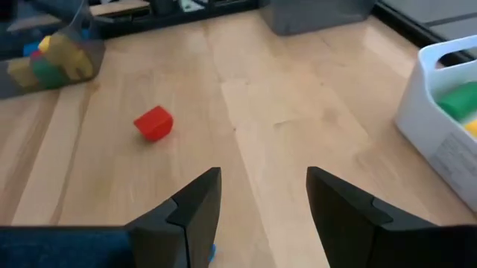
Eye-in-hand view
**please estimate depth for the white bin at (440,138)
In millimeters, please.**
213 mm

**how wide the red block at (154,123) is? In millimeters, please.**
37 mm

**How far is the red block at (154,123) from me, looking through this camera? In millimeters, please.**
275 mm

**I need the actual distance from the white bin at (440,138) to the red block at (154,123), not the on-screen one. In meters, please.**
0.28 m

